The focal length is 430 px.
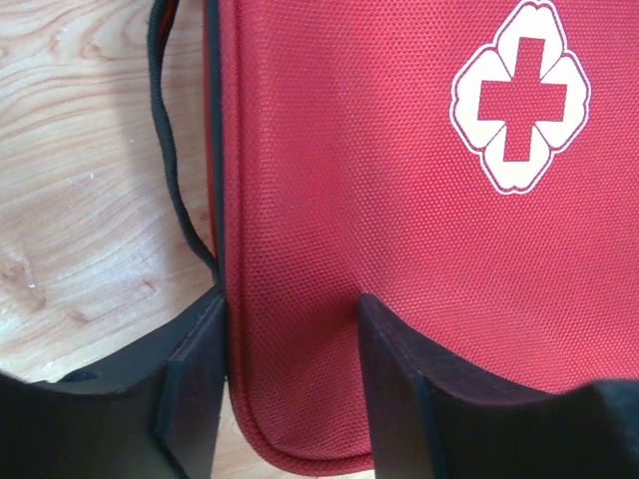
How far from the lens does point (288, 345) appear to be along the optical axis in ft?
0.429

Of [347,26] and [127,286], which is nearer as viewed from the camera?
[347,26]

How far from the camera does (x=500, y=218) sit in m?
0.161

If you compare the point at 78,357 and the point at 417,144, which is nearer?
the point at 417,144

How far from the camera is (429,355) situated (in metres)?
0.089

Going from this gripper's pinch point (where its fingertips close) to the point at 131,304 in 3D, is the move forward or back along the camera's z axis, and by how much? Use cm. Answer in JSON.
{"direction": "forward", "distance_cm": 6.0}

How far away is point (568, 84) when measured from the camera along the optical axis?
16.7cm

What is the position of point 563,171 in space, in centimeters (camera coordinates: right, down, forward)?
(9.3, -2.6, 17.0)

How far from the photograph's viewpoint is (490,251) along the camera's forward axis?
159 mm

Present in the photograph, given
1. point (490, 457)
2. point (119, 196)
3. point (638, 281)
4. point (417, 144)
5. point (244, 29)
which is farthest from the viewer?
point (119, 196)

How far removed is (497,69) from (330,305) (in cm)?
10.2

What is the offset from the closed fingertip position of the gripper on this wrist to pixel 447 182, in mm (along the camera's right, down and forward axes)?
(54, -40, 4)

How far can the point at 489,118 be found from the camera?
15.7cm

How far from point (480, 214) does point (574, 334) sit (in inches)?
2.52

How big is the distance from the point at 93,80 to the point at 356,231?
147 mm

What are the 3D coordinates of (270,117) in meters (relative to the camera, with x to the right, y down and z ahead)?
(-0.014, -0.035, 0.123)

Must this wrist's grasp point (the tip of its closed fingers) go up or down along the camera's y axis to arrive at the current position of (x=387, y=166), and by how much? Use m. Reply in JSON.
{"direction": "up", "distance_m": 0.044}

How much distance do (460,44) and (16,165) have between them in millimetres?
193

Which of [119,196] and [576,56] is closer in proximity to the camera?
[576,56]

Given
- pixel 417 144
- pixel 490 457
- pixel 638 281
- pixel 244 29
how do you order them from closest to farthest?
1. pixel 490 457
2. pixel 244 29
3. pixel 417 144
4. pixel 638 281

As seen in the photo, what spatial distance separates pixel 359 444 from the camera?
0.473 feet

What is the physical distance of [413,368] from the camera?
82 millimetres

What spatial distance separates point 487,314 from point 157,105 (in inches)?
6.78

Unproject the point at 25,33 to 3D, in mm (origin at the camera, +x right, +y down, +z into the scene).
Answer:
(-132, -92, 184)

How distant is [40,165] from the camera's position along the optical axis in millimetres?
191

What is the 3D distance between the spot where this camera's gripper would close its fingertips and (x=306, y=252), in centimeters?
2.5

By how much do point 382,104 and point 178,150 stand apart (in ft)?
0.366
